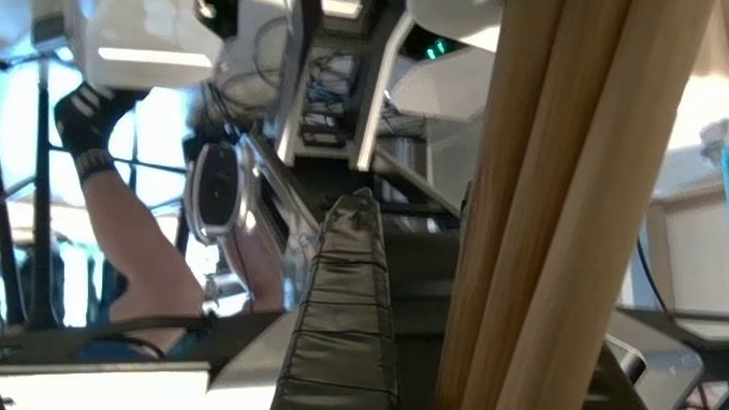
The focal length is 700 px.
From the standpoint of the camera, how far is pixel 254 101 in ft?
4.583

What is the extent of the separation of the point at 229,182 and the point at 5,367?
0.161 meters

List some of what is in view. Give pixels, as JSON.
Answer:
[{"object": "pale wooden chopsticks", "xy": [539, 286]}]

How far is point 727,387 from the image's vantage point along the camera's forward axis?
0.555 metres

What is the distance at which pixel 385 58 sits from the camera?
0.757 meters

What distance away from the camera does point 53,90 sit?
136.4cm

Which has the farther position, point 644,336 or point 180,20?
point 180,20

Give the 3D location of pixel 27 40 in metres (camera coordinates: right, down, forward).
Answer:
(-0.572, -0.277, 1.188)

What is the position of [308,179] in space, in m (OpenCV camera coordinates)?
(-0.061, -0.026, 0.736)

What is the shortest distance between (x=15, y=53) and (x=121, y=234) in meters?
0.370

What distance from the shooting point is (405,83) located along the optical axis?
88.0 cm

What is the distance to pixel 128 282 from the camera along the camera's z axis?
4.400ft

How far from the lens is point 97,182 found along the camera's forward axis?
1.365m

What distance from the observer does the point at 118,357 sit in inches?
15.05

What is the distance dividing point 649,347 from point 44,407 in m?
0.394

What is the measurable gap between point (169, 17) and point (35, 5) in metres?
0.502
